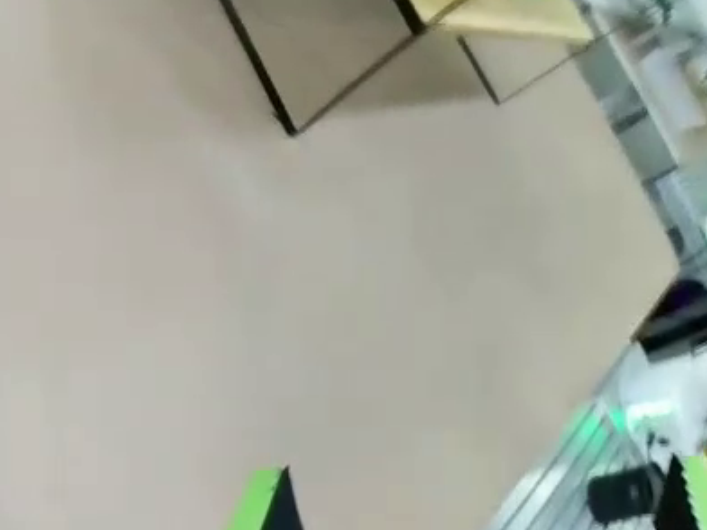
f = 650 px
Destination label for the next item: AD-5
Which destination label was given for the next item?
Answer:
AD-5
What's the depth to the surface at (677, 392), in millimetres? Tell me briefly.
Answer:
Around 966 mm.
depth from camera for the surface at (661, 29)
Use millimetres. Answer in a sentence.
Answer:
The depth is 2250 mm.
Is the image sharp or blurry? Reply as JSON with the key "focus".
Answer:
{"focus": "blurry"}
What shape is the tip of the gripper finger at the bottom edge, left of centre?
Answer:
Pointed, like a narrow wedge
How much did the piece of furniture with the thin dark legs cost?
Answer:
The photo doesn't show what it cost, so I can't tell.
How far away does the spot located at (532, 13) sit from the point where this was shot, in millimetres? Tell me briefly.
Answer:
About 615 mm.
